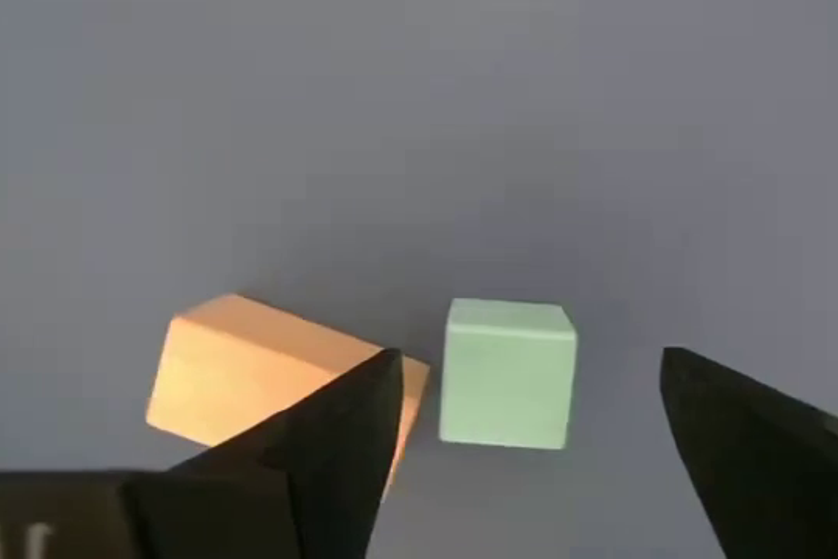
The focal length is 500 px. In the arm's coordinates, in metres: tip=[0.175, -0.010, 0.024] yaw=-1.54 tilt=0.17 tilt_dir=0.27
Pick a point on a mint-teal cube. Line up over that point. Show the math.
Mint-teal cube: at (509, 373)
Spot straight below the gripper: (529, 366)
Gap right in the picture: about -0.004 m
Gap up in the picture: about -0.002 m
Picture right, in the arm's axes = (cos(yaw), sin(yaw)) = (cos(-1.54), sin(-1.54)) = (0.031, -1.000)
Picture up, in the arm's axes = (-sin(yaw), cos(yaw)) = (1.000, 0.031)
Move = gap right * picture right + gap up * picture up = -0.004 * (0.031, -1.000) + (-0.002) * (1.000, 0.031) = (-0.002, 0.004) m
New position = tip + move = (0.175, -0.010) + (-0.002, 0.004) = (0.173, -0.006) m
Distance to move = sqrt((-0.002)^2 + 0.004^2) = 0.004 m
Lined up before the move (within 0.02 m)? 0.004 < 0.02, so yes
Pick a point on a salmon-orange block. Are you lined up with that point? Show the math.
Salmon-orange block: at (264, 385)
Spot straight below the gripper: (529, 366)
Gap right in the picture: about -0.061 m
Gap up in the picture: about -0.007 m
Picture right, in the arm's axes = (cos(yaw), sin(yaw)) = (cos(-1.54), sin(-1.54)) = (0.031, -1.000)
Picture up, in the arm's axes = (-sin(yaw), cos(yaw)) = (1.000, 0.031)
Move = gap right * picture right + gap up * picture up = -0.061 * (0.031, -1.000) + (-0.007) * (1.000, 0.031) = (-0.009, 0.061) m
New position = tip + move = (0.175, -0.010) + (-0.009, 0.061) = (0.166, 0.051) m
Distance to move = sqrt((-0.009)^2 + 0.061^2) = 0.062 m
Lined up (within 0.02 m)? 0.062 >= 0.02, so no
